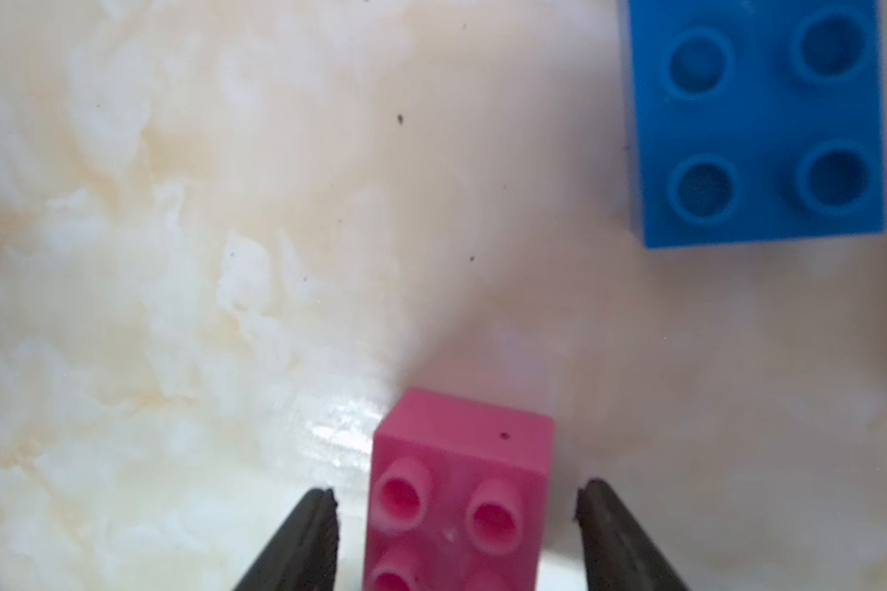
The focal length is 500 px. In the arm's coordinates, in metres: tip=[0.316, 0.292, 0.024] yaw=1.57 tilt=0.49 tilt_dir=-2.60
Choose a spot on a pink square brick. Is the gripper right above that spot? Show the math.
Pink square brick: pixel (461, 520)
Where the gripper would land: (461, 519)
Gap right in the image ~ 0.002 m
Gap up in the image ~ 0.003 m
Image right, in the arm's axes = (cos(yaw), sin(yaw)) = (cos(1.57), sin(1.57)) = (0.001, 1.000)
Image up, in the arm's axes = (-sin(yaw), cos(yaw)) = (-1.000, 0.001)
Move = gap right * image right + gap up * image up = 0.002 * (0.001, 1.000) + 0.003 * (-1.000, 0.001) = (-0.003, 0.002) m
New position = tip + move = (0.316, 0.292) + (-0.003, 0.002) = (0.313, 0.294) m
Length of the move = sqrt((-0.003)**2 + 0.002**2) = 0.004 m
Lined up (within 0.02 m)? 0.004 < 0.02, so yes
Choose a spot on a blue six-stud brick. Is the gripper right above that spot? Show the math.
Blue six-stud brick: pixel (754, 55)
Where the gripper would land: (461, 519)
Gap right in the image ~ 0.045 m
Gap up in the image ~ 0.076 m
Image right, in the arm's axes = (cos(yaw), sin(yaw)) = (cos(1.57), sin(1.57)) = (0.001, 1.000)
Image up, in the arm's axes = (-sin(yaw), cos(yaw)) = (-1.000, 0.001)
Move = gap right * image right + gap up * image up = 0.045 * (0.001, 1.000) + 0.076 * (-1.000, 0.001) = (-0.076, 0.045) m
New position = tip + move = (0.316, 0.292) + (-0.076, 0.045) = (0.240, 0.337) m
Length of the move = sqrt((-0.076)**2 + 0.045**2) = 0.088 m
Lined up (within 0.02 m)? 0.088 >= 0.02, so no
